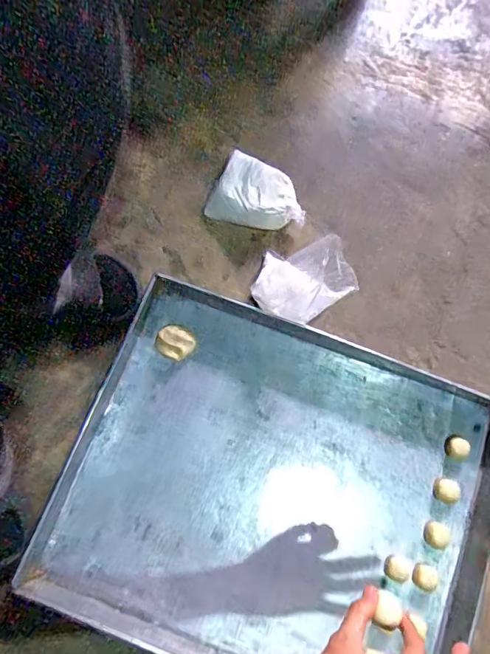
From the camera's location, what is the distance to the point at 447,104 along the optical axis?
691mm

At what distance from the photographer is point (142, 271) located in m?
0.602

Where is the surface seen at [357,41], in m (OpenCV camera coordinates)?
(0.187, -0.474, 0.729)

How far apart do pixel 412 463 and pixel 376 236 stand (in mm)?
329

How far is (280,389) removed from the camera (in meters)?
0.599

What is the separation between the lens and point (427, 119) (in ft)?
2.252

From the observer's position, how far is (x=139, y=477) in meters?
0.574

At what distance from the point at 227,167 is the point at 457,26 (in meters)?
0.468

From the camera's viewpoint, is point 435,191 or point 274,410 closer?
point 274,410

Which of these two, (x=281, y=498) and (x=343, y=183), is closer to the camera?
(x=281, y=498)

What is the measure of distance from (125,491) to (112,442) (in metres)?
0.064

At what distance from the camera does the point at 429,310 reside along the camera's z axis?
25.16 inches

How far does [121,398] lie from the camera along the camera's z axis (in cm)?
57.9

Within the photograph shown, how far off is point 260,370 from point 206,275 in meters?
0.155

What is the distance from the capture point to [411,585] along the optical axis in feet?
1.788

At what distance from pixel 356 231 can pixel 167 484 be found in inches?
17.76

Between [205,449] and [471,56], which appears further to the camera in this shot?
[471,56]

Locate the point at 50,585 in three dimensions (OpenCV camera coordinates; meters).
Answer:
(-0.233, 0.310, 0.525)

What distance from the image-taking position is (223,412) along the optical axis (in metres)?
0.589

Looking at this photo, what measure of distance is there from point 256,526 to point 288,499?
0.053 m

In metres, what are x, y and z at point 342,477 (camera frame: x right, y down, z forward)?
(0.130, 0.200, 0.584)
